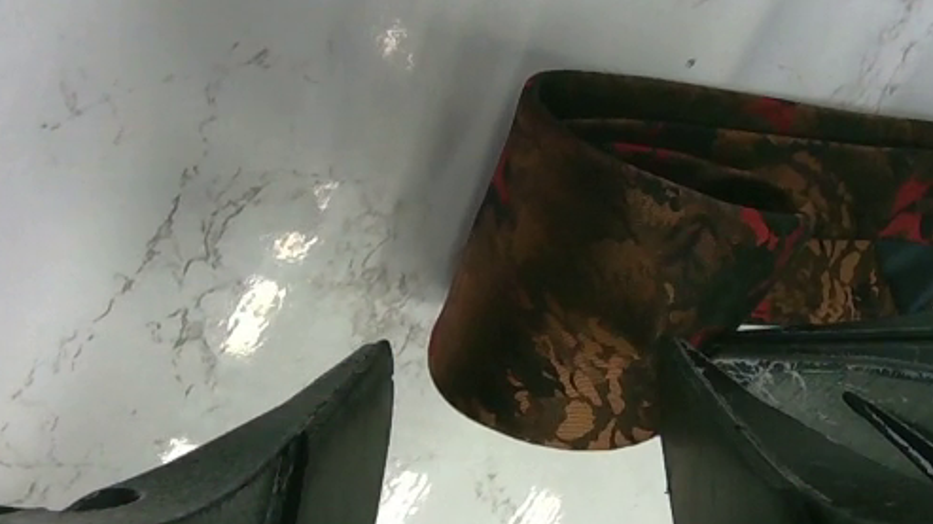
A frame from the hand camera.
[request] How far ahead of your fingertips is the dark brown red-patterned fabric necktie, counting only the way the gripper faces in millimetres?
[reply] Around 22 millimetres
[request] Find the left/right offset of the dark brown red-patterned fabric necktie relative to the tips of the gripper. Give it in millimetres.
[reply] 26 millimetres right
